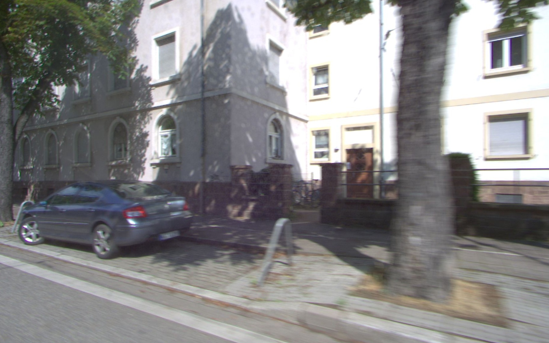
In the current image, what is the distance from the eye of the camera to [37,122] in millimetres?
17647

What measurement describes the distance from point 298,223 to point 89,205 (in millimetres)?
5247

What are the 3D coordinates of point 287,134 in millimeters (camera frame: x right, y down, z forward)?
(560, -1554, 13782)

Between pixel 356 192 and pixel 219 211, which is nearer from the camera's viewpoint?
pixel 219 211

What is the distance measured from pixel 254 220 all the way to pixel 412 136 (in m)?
6.81

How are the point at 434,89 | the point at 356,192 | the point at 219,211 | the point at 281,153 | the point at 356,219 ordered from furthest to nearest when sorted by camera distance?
the point at 356,192
the point at 281,153
the point at 219,211
the point at 356,219
the point at 434,89

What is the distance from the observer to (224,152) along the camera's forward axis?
34.6ft

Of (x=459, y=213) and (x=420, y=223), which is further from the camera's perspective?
(x=459, y=213)

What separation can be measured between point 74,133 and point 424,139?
16934 millimetres

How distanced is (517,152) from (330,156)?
7.06 m

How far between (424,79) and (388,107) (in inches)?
432

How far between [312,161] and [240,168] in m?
6.12

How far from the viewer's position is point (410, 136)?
3.45 meters

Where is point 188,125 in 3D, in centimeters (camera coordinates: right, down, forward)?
(-314, -163, 1145)

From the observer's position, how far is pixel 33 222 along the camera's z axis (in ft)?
23.6

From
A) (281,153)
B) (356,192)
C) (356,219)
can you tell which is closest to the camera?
(356,219)

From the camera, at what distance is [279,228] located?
8312mm

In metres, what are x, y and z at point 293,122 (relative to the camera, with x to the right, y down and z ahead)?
(0.84, -2.13, 14.27)

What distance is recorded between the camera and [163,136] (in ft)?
41.2

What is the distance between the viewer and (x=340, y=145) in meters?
14.7

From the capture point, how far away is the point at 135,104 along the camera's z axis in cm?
1306

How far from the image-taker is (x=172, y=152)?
40.4 ft

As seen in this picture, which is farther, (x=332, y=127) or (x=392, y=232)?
(x=332, y=127)
